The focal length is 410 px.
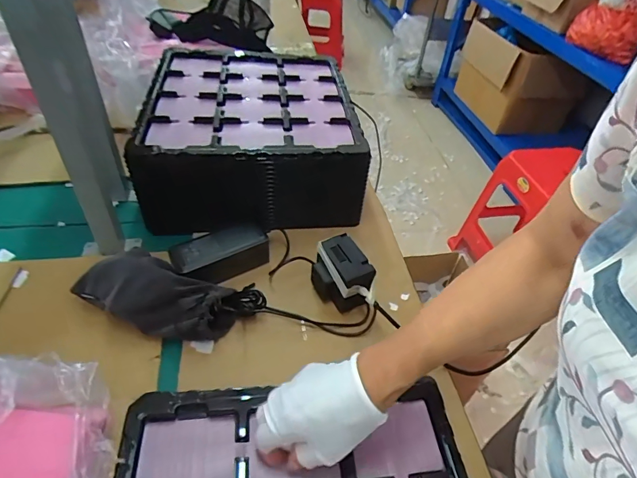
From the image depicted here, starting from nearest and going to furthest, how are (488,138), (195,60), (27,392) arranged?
(27,392)
(195,60)
(488,138)

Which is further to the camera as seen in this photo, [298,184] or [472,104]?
[472,104]

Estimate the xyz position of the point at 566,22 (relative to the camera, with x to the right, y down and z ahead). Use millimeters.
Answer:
(914, -800, 1496)

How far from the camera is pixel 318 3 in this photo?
258.0 cm

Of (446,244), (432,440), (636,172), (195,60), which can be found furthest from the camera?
(446,244)

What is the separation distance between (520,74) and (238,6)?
4.363ft

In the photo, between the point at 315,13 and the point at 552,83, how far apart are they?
1.521 meters

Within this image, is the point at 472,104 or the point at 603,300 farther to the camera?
the point at 472,104

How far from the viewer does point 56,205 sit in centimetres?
64.9

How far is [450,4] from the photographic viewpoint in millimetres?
2340

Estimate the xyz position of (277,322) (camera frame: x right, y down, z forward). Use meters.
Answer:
(-0.052, 0.107, 0.520)

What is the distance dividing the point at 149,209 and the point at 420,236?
132.3 cm

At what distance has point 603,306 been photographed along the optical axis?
214mm

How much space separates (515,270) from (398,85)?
2.443 metres

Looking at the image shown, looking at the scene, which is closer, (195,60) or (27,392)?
(27,392)

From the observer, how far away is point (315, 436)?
35.9 cm

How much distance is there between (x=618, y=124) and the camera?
25.0cm

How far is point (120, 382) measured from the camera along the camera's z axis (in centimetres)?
44.7

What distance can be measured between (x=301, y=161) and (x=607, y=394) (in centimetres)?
43.7

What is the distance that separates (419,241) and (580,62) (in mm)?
986

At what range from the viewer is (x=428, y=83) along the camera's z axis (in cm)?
251.7

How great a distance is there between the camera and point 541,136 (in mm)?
1890

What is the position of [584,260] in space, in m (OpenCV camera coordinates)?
(0.161, 0.013, 0.245)
